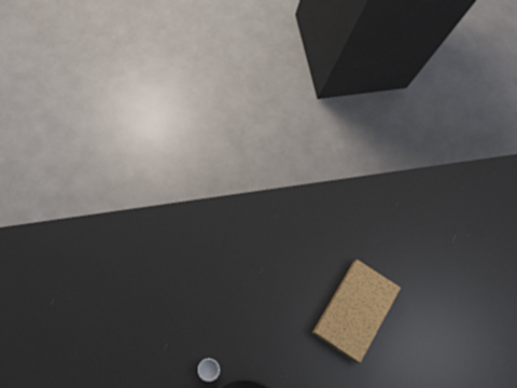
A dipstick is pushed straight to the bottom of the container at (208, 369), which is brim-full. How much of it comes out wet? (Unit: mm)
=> 10 millimetres
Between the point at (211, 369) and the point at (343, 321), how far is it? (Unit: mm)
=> 228 millimetres
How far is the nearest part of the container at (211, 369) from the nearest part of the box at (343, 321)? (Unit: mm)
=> 165 millimetres
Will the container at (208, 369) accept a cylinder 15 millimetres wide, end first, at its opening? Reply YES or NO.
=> YES
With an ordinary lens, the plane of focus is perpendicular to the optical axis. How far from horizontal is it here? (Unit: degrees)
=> 21°
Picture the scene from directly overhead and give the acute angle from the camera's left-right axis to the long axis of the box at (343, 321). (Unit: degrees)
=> 58°
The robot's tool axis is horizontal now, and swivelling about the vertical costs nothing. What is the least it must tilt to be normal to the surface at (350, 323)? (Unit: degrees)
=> 90°
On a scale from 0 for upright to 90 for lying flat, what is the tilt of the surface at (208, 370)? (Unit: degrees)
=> 90°
